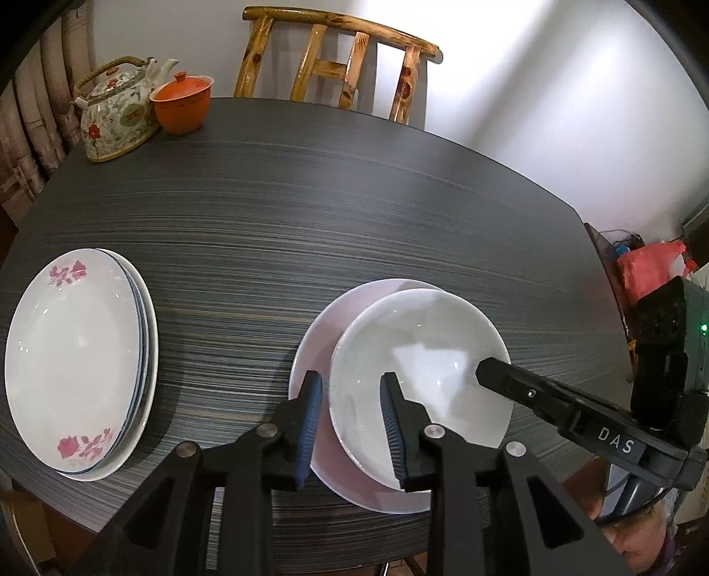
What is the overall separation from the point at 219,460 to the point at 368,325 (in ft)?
0.329

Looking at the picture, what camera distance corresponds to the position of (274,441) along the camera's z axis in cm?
7.1

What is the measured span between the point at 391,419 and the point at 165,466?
76 mm

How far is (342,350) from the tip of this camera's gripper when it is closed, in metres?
0.014

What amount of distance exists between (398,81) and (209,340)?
1.830ft

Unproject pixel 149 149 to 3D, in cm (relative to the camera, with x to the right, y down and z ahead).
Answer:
(-26.6, -20.9, 24.1)

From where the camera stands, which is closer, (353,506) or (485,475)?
(485,475)

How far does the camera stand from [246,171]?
0.260 metres

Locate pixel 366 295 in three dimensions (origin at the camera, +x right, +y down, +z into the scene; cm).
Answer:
(1.0, -0.6, 15.9)

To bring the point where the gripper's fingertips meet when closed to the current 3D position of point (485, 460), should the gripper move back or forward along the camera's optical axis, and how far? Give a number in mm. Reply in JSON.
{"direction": "back", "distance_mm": 67}

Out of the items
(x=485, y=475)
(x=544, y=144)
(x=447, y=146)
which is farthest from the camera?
(x=544, y=144)

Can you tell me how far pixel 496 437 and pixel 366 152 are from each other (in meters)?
0.357

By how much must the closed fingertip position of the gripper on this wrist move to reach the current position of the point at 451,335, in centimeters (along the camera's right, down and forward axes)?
(6.4, -1.6, 3.3)

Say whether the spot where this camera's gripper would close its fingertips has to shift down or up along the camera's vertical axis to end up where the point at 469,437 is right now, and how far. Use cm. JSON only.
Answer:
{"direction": "down", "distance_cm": 5.0}

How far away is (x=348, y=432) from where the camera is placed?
0.127 m

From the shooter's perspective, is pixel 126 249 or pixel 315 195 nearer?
pixel 126 249

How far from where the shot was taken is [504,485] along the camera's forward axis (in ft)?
0.174

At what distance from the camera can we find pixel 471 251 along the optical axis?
30.2 centimetres

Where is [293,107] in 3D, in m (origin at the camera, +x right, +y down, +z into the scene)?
(-0.090, -0.320, 0.344)

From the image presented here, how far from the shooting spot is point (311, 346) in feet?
0.460

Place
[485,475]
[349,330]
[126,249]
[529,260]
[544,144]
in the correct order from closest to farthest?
[485,475] < [349,330] < [126,249] < [529,260] < [544,144]

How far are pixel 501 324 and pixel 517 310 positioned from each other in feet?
0.132

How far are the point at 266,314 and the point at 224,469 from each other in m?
0.154

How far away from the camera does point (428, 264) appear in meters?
0.272

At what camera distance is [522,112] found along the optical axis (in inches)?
17.94

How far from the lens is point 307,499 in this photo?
15.7cm
